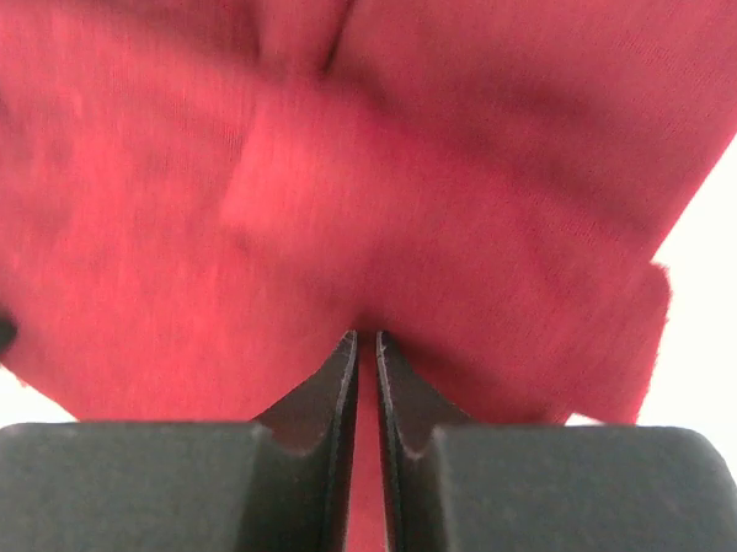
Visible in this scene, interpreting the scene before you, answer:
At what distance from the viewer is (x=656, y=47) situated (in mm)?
111

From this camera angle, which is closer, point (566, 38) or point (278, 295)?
point (566, 38)

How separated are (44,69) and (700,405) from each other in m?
0.23

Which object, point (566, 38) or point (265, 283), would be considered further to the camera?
point (265, 283)

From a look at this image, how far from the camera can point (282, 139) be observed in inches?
5.44

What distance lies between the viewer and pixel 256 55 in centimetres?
13.4

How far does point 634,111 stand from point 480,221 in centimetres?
4.5

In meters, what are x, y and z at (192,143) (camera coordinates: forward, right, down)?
(0.150, -0.055, -0.041)

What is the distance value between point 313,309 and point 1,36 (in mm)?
133

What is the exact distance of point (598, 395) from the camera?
13.2 centimetres

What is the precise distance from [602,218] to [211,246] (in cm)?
11.9

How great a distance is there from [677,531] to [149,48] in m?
0.16

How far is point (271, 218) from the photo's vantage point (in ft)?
0.48

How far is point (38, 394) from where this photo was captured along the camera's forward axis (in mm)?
217

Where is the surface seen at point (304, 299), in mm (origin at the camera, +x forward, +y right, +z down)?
(157, -21, 8)

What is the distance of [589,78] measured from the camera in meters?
0.12

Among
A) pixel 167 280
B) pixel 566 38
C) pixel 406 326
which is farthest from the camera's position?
pixel 167 280

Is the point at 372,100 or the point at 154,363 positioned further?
the point at 154,363

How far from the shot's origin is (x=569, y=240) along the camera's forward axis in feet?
0.41

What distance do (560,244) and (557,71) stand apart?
42 mm

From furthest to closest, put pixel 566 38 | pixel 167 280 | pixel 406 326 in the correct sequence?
pixel 167 280
pixel 406 326
pixel 566 38

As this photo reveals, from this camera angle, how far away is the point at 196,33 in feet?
0.44

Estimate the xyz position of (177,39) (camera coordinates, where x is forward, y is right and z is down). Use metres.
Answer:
(0.137, -0.054, -0.067)
